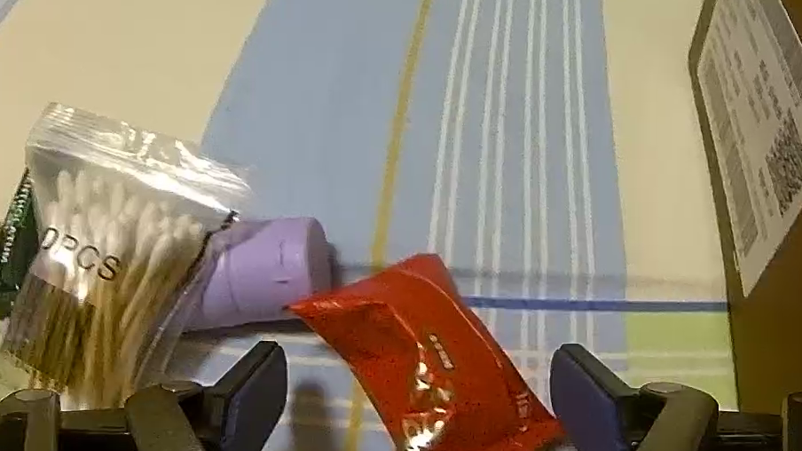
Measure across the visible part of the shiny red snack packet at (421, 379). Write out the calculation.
Real size: about 3.2 cm
Edges: (374, 408), (493, 337)
Size in the image = sqrt((493 - 374)^2 + (408 - 337)^2) = 139 px
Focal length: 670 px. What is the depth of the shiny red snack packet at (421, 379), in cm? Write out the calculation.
Depth = focal length * real size / size in the image = 670 * 3.2 / 139 = 15.4 cm
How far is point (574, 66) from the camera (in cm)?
23.9
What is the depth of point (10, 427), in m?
0.076
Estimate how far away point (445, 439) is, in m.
0.136
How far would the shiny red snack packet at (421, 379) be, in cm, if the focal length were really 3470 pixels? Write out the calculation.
Depth = focal length * real size / size in the image = 3470 * 3.2 / 139 = 79.9 cm
